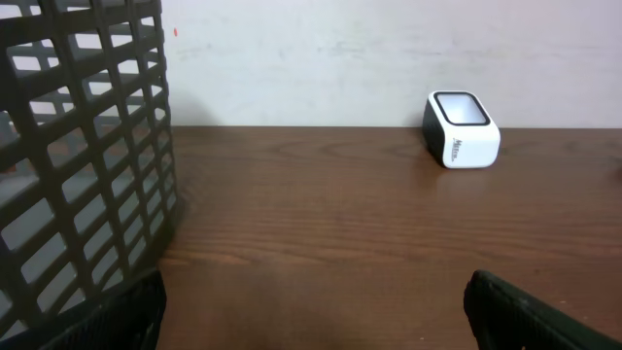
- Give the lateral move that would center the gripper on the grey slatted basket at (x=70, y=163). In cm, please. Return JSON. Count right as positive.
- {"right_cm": -13.2}
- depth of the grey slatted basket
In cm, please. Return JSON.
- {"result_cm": 17.1}
